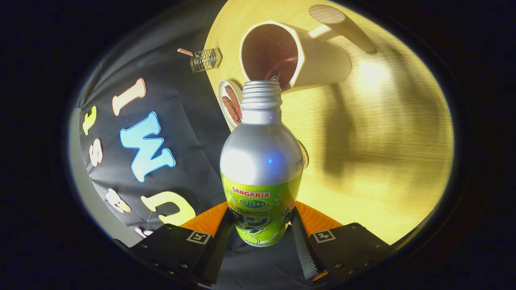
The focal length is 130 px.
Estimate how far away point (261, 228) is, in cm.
10.0
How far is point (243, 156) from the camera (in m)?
0.08
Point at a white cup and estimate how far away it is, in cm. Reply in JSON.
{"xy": [294, 56], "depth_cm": 13.0}
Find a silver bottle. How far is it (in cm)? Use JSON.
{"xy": [261, 161], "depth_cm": 7.5}
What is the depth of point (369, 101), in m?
0.12
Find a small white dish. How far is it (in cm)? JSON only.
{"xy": [229, 102], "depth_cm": 42.6}
